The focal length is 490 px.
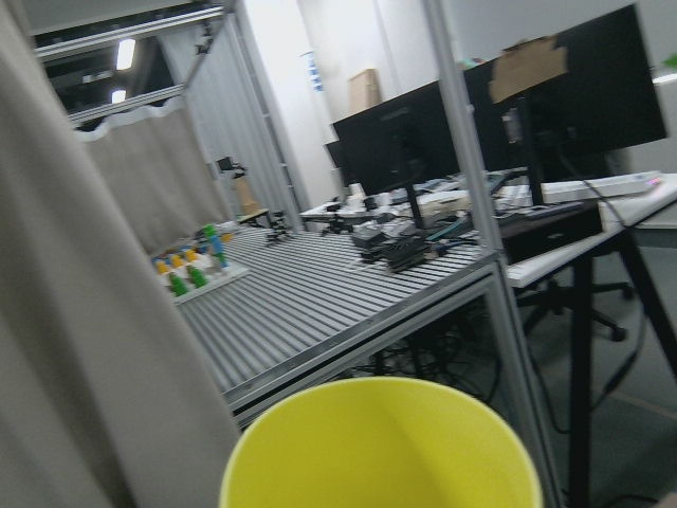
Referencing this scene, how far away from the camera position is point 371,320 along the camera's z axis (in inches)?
36.84

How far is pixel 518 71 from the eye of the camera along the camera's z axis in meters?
1.22

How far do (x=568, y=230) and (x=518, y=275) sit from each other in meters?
0.18

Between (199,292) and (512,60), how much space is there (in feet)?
3.77

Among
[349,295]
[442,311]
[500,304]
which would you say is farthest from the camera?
[349,295]

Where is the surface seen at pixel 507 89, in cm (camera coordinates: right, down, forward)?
(42.8, -42.3, 124.6)

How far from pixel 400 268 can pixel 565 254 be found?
0.36m

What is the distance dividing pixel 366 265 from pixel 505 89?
0.57m

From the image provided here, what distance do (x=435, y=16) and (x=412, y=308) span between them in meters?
0.55

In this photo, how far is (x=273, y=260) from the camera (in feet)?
6.06

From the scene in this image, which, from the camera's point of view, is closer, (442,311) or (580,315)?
(442,311)

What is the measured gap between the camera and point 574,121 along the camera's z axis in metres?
1.23

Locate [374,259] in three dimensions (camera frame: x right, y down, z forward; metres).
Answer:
(0.098, 0.010, 1.320)

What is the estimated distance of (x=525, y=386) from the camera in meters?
1.07

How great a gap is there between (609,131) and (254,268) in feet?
3.95

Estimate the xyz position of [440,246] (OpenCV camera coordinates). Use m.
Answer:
(0.239, -0.024, 1.152)

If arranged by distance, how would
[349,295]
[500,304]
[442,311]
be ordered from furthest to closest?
[349,295] > [500,304] > [442,311]

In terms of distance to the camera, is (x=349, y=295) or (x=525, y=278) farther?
(x=349, y=295)

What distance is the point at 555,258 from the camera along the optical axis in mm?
1066

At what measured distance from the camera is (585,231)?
43.71 inches

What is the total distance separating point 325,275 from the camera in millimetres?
1364

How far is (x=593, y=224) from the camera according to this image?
1108mm
